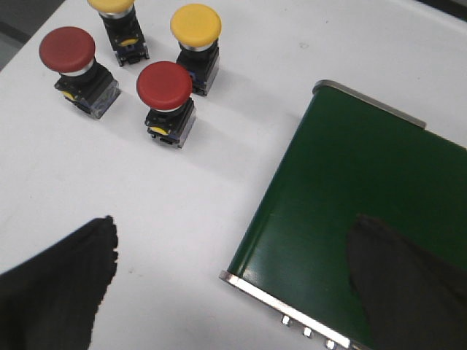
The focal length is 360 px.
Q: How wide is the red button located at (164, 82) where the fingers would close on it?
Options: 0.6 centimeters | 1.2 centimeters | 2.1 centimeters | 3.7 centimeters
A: 3.7 centimeters
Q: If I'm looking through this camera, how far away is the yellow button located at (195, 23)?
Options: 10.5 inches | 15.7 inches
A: 10.5 inches
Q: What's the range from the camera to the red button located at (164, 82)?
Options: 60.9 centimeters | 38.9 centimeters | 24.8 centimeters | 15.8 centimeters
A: 24.8 centimeters
